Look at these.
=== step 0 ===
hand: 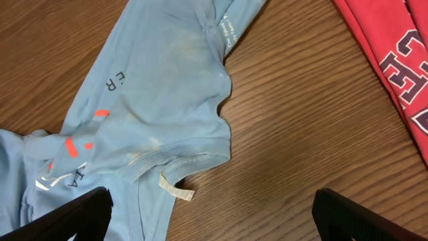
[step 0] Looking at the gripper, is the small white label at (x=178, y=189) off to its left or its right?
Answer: left
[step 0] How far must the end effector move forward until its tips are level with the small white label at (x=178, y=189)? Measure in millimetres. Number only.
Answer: 133
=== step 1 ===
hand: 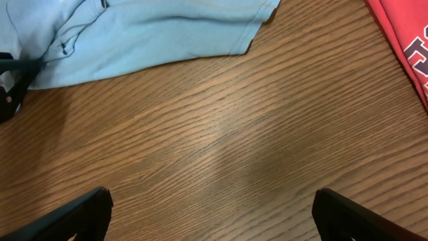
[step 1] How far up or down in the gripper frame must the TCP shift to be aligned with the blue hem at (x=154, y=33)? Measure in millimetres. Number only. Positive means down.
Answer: -57
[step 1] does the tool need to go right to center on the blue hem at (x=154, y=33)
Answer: no
